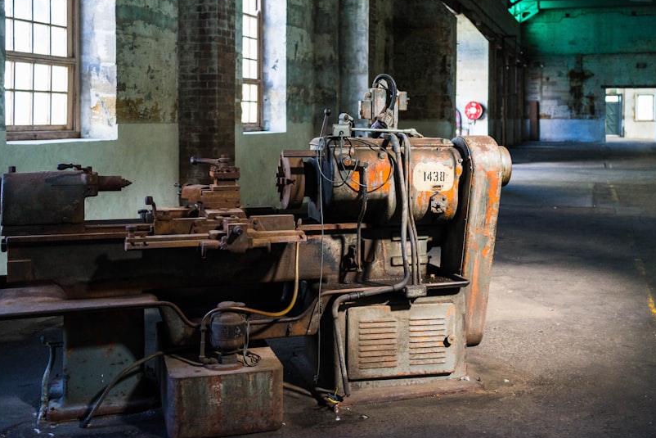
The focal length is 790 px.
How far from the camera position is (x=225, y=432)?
370cm

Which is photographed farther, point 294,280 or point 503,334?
point 503,334

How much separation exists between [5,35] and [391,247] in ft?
14.4

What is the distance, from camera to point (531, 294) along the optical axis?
6.81 meters

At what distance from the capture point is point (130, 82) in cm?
882

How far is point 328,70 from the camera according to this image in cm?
1431

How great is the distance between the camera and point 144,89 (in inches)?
358

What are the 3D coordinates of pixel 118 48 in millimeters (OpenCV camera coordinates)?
(-2278, -1848, 8514)

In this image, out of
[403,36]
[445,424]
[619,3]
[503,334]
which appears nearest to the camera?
[445,424]

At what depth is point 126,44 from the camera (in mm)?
8685

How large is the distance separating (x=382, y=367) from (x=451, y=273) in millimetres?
743

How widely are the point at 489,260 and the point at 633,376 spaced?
3.65ft

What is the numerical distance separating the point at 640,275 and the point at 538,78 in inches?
1242

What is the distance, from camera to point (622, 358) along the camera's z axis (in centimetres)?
503

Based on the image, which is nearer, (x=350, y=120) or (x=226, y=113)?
(x=350, y=120)

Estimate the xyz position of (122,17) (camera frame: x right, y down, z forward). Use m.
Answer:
(-2.25, -2.20, 8.56)

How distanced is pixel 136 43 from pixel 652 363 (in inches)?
253

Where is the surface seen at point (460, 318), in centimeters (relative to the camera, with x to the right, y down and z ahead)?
(75, 57, 448)

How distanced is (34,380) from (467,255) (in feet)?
8.48

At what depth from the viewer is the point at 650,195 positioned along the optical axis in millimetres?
14077

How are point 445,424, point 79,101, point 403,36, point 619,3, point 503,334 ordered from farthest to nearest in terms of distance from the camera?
1. point 619,3
2. point 403,36
3. point 79,101
4. point 503,334
5. point 445,424

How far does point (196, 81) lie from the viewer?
9701mm

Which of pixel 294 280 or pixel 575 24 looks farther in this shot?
pixel 575 24
